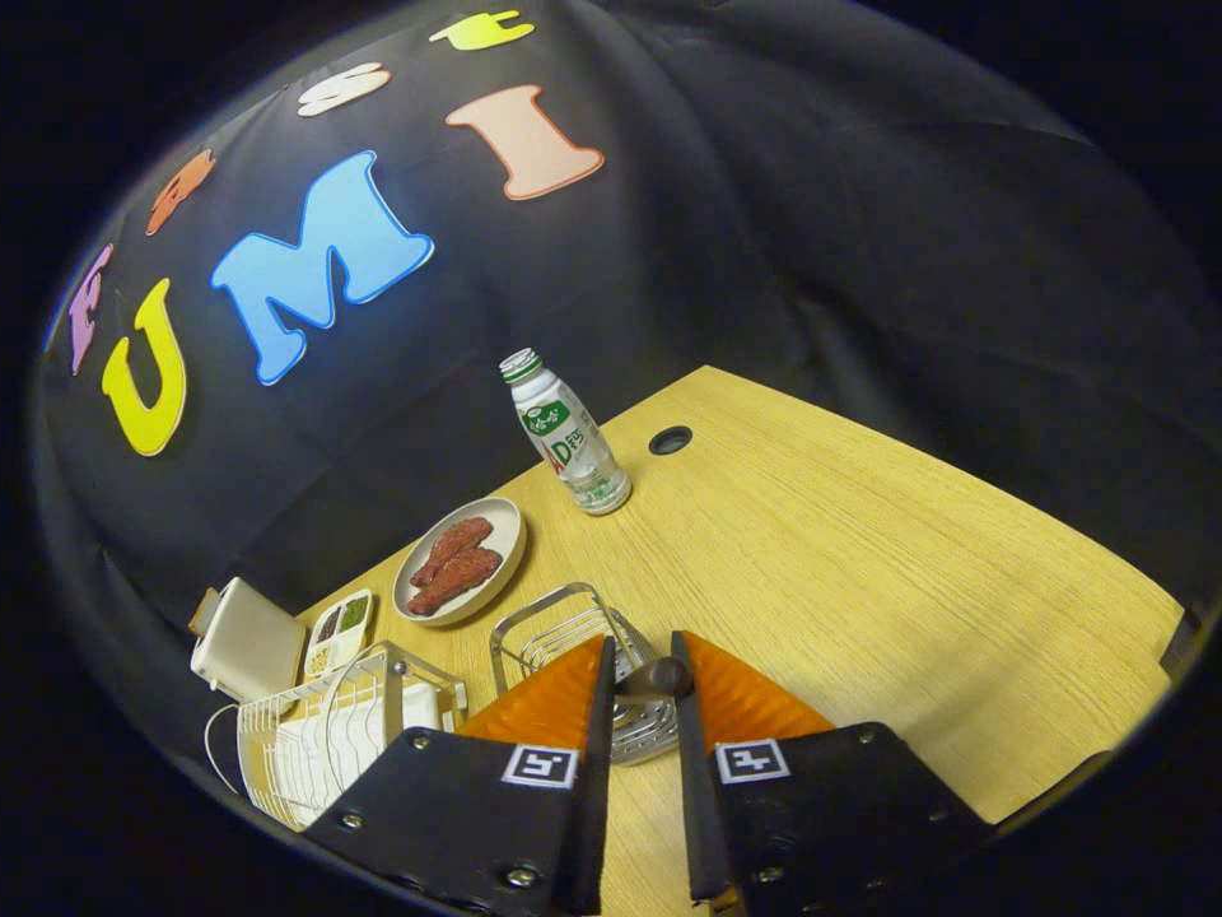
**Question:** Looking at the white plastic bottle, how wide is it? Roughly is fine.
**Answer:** 6 centimeters.

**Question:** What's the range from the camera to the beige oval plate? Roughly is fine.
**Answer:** 48 centimeters.

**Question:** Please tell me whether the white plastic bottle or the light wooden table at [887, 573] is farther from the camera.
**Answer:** The white plastic bottle.

